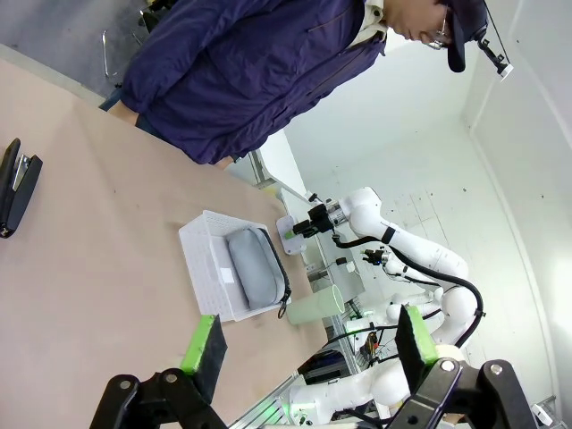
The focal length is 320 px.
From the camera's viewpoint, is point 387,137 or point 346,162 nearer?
point 387,137

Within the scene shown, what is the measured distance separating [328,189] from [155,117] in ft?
10.28

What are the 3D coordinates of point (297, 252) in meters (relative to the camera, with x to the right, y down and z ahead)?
(0.037, 0.117, 1.132)

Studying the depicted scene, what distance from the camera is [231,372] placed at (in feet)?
1.89

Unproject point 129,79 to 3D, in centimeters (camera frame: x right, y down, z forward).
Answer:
(-29.2, -25.9, 51.4)

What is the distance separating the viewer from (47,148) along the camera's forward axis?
1.221 ft

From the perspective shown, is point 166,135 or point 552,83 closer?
point 166,135

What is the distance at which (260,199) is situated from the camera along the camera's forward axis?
3.621 feet

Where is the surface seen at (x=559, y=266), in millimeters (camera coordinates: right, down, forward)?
(2290, 402, 2014)

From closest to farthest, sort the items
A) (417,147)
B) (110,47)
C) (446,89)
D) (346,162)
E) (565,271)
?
(110,47), (565,271), (446,89), (417,147), (346,162)

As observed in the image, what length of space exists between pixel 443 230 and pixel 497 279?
0.80 m

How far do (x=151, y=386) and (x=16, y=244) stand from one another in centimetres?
33.3

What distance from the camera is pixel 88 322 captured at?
34.8cm

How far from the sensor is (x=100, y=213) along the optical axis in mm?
440

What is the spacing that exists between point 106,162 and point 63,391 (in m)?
0.37

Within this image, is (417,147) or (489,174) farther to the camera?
(417,147)

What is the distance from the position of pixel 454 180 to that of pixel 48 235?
352.7 cm

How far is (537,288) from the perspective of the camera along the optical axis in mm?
2557

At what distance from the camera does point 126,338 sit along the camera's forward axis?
395 mm

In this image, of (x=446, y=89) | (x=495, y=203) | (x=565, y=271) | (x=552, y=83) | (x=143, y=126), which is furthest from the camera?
(x=495, y=203)

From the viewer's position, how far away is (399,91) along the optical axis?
258.4 centimetres

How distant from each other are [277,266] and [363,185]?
2.98 metres

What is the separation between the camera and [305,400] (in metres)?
0.93
